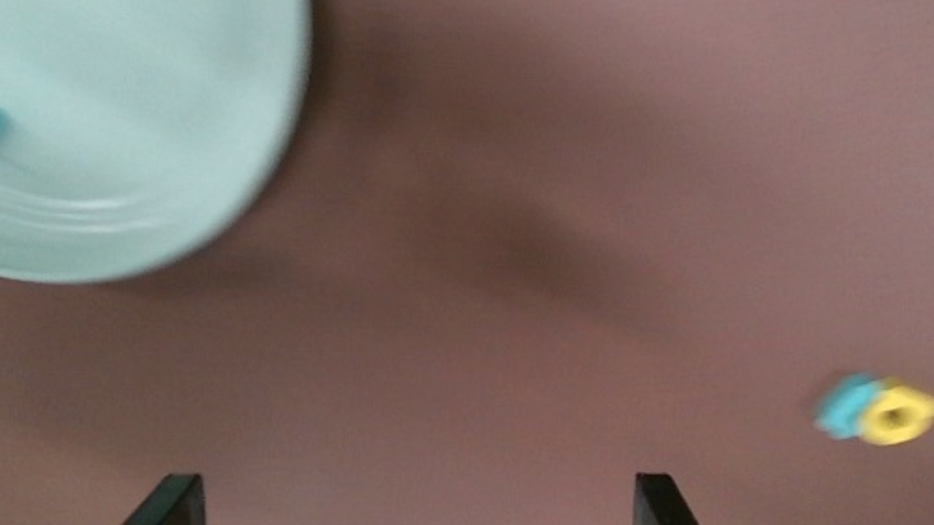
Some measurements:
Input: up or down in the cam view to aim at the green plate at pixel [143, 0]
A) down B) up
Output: B) up
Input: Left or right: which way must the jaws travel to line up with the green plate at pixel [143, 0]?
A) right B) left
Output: B) left
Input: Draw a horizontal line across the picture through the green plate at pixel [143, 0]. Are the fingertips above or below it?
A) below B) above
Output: A) below
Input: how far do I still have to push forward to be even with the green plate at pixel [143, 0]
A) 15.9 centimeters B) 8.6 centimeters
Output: B) 8.6 centimeters
